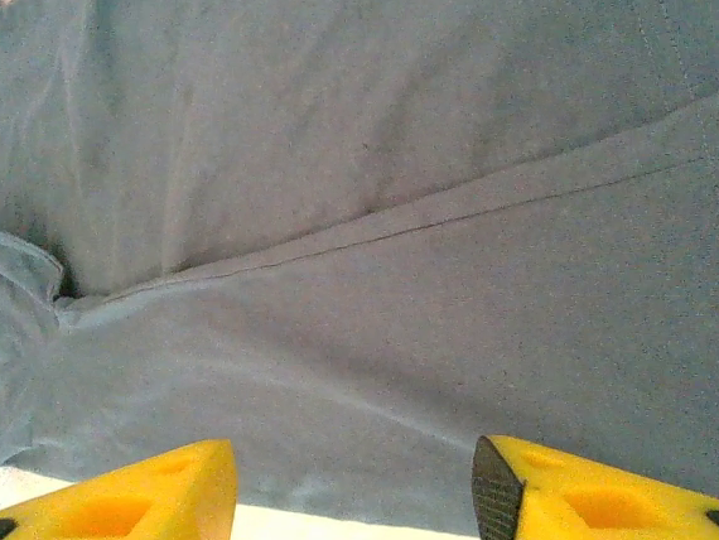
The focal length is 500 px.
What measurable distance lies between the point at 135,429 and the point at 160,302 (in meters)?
0.093

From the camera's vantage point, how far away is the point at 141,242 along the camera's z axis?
0.968 ft

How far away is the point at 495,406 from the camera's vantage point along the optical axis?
0.617 feet

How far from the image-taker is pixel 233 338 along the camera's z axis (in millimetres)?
259

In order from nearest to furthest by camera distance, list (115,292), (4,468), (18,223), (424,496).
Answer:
(424,496)
(115,292)
(18,223)
(4,468)

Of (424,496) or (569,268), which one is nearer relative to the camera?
(569,268)

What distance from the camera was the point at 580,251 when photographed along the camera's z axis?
0.165m

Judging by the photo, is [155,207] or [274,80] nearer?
[274,80]

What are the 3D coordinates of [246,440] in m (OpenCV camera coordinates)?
(-0.061, 0.093, 0.266)

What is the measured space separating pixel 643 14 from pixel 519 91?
3.9 cm

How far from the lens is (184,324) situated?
0.275 meters

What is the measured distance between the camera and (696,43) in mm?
142

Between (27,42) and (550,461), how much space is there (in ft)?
1.358

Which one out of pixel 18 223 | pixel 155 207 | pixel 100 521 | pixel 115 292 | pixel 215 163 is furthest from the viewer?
pixel 18 223

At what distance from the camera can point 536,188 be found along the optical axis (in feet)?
0.558

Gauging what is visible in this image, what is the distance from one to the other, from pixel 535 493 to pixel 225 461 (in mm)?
51

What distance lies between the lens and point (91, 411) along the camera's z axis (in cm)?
33.1

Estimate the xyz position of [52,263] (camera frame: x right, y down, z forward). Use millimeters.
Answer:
(-206, -5, 324)

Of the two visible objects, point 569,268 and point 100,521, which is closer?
point 100,521

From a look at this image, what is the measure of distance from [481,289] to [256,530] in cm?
19.6

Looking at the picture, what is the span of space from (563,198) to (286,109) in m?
0.125

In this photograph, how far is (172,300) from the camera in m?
0.278

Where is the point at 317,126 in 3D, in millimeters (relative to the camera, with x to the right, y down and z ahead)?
(-18, -62, 215)
